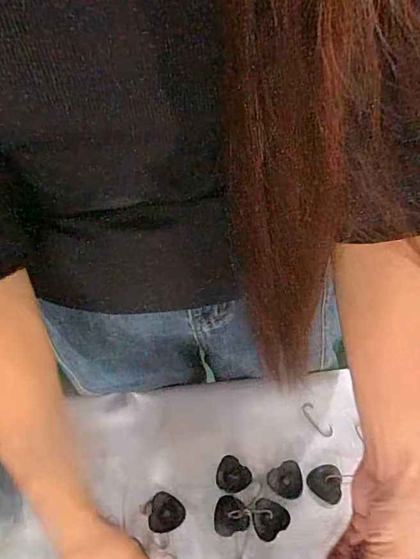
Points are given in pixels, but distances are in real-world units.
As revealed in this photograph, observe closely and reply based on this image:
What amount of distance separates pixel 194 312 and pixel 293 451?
0.679 ft

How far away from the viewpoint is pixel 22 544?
425mm

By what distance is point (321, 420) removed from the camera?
48.9 centimetres

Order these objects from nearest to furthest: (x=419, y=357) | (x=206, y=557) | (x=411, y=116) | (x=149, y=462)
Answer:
(x=411, y=116) < (x=419, y=357) < (x=206, y=557) < (x=149, y=462)

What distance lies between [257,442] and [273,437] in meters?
0.019

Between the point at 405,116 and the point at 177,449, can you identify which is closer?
the point at 405,116

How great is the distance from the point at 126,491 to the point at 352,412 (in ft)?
0.843

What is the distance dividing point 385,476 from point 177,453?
221 millimetres

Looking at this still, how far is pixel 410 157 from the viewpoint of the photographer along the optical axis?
0.257m

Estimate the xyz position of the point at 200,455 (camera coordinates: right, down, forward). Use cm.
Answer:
(-1.0, 18.6, 46.7)

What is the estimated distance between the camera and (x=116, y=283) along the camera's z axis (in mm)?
363

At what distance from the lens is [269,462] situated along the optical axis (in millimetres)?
462

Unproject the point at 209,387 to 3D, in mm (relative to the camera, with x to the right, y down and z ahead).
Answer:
(0, 124, 506)

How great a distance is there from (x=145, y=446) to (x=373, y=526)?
0.794ft

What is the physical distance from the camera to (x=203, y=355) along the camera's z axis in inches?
18.21

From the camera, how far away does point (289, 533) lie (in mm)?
423

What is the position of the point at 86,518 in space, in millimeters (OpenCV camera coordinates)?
(-88, 171, 316)

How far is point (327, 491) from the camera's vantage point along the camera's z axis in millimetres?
447

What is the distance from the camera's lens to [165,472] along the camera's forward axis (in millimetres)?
461

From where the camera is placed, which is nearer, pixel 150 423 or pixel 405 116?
pixel 405 116

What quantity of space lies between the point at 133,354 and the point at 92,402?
122mm

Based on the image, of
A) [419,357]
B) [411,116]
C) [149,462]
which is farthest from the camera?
[149,462]
